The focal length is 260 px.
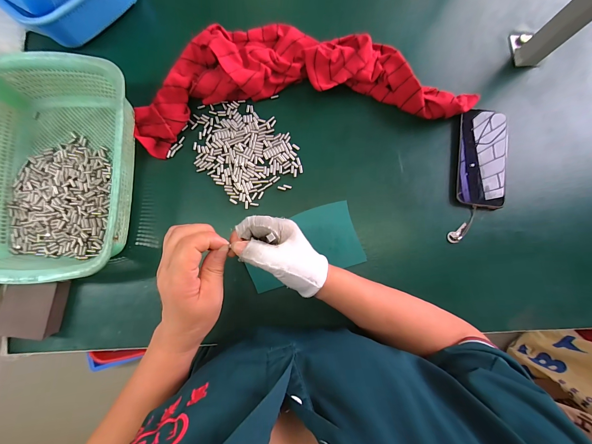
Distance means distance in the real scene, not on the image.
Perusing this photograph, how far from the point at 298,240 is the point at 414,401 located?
0.175 m

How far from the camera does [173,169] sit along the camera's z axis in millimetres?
423

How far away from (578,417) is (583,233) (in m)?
0.557

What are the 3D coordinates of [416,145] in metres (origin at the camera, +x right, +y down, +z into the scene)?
(0.193, -0.123, 0.422)

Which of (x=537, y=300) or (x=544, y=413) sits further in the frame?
(x=537, y=300)

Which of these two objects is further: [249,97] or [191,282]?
[249,97]

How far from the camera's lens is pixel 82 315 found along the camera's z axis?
0.388 metres

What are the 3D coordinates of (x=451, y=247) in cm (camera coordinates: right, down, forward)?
(23.9, 3.8, 40.5)

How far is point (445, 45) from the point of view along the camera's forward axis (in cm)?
47.4

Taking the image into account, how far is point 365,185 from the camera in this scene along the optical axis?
423 mm

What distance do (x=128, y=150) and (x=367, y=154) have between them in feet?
1.188

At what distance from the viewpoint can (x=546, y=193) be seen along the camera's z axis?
1.370ft

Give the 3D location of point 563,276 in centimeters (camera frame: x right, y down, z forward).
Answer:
(39.6, 8.0, 39.1)

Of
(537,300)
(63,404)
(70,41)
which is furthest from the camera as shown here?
(63,404)

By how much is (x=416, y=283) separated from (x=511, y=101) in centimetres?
35.4

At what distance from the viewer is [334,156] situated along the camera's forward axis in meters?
0.424

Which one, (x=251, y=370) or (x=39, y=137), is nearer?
(x=251, y=370)

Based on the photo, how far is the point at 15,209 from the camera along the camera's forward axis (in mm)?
390

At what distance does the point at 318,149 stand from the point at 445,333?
0.309m

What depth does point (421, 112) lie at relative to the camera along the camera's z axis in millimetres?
414

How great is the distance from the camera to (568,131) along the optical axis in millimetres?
424

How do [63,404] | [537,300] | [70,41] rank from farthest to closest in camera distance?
[63,404]
[70,41]
[537,300]

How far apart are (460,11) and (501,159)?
0.907ft
